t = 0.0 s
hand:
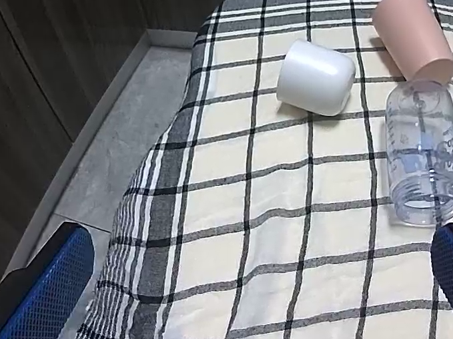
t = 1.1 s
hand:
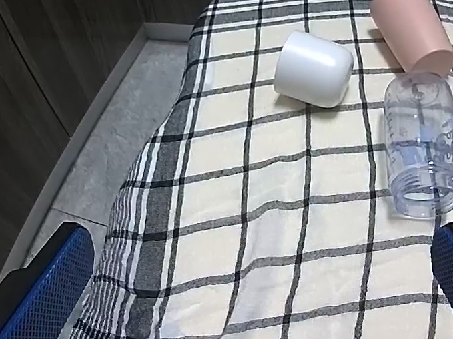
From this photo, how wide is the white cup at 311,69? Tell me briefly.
That'd be about 7.0 centimeters.
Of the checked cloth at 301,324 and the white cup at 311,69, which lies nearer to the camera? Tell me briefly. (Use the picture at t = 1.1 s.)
The checked cloth sits closer.
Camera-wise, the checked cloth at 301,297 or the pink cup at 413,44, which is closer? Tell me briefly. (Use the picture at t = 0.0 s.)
The checked cloth sits closer.
